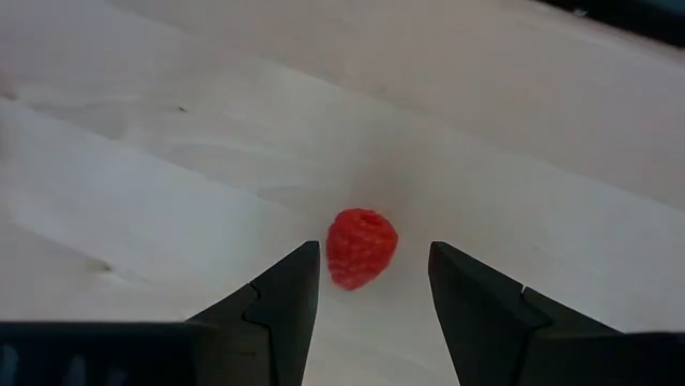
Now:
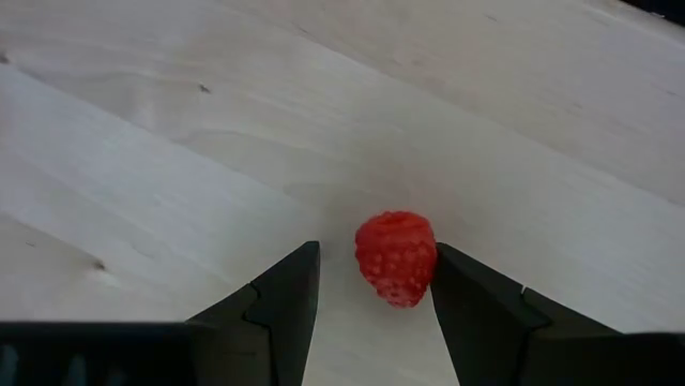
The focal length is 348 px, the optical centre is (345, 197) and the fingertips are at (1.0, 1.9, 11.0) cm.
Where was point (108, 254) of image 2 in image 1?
[113, 258]
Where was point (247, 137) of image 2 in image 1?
[224, 150]
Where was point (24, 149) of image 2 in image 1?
[30, 171]
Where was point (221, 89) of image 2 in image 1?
[199, 110]
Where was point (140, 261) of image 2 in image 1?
[141, 262]
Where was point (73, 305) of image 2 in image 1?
[86, 303]
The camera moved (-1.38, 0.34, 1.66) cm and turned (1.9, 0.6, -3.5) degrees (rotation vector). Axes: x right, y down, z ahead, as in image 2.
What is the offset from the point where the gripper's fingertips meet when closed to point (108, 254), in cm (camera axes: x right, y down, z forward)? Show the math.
Match in image 1: (113, 258)
Lens distortion: small
With the camera's turn undone = (113, 258) rotated by (-1.9, -0.6, 3.5) degrees = (103, 256)
Parallax in x = 103 - 108 = -5 px, too small to triangulate
Depth by eye: about 11.8 cm
Right of the camera = (x - centre x) * depth / focal length = (108 - 345) * 11.8 / 348 = -8.0 cm
Down from the camera = (y - centre y) * depth / focal length = (254 - 197) * 11.8 / 348 = 1.9 cm
Offset = (right, down, depth) - fingertips = (-8.0, 1.9, 11.8) - (1.0, 1.9, 11.0) = (-9.0, 0.0, 0.8) cm
Between the fingers? no
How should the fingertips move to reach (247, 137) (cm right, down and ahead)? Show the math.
Match in image 1: (224, 150)
Lens distortion: small
With the camera's turn undone = (224, 150) rotated by (-1.9, -0.6, 3.5) degrees = (223, 154)
Parallax in x = 223 - 247 = -24 px
Pixels from centre = 223 - 345 = -122 px
Depth = (focal length * move right - pixels from centre * move ahead) / parallax = (348 * (-1.38) - (-122) * 1.66) / (-24) = (-480.24 - (-202.52)) / (-24) = -277.72 / (-24) = 11.6 cm
Right of the camera = (x - centre x) * depth / focal length = (247 - 345) * 11.6 / 348 = -3.3 cm
Down from the camera = (y - centre y) * depth / focal length = (137 - 197) * 11.6 / 348 = -2.0 cm
Offset = (right, down, depth) - fingertips = (-3.3, -2.0, 11.6) - (1.0, 1.9, 11.0) = (-4.3, -3.9, 0.6) cm
Between the fingers? no
